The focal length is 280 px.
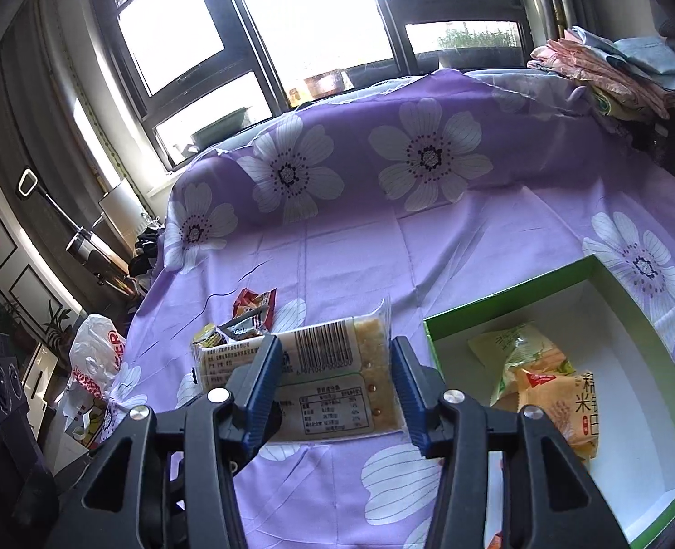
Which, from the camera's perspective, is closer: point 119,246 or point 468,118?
point 468,118

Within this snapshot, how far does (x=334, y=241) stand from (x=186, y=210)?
1.396 ft

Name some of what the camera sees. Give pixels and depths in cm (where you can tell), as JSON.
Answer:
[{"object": "orange packet", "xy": [558, 407], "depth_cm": 14.2}, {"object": "green box", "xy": [508, 294], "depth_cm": 20.9}, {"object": "green packet", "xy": [526, 348], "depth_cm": 19.2}, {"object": "white plastic bag", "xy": [95, 353]}]

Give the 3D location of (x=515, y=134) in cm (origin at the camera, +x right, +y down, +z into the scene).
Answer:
(33.5, -26.2, 39.6)

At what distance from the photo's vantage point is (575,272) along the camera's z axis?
0.20 m

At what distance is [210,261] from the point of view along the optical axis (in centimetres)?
52.5

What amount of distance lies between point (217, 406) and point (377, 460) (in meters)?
0.20

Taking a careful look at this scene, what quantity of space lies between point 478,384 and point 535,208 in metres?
0.30

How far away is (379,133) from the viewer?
494 millimetres

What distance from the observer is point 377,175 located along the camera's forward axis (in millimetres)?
524

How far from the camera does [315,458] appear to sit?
0.732ft

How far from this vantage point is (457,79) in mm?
400

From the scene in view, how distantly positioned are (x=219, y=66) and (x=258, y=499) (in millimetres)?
1328

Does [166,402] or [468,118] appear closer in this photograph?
[166,402]

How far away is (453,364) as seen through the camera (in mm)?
246

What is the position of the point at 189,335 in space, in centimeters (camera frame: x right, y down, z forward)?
(-24.6, 10.2, 40.8)

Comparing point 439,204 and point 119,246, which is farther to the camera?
point 119,246

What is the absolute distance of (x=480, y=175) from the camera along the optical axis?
0.44m
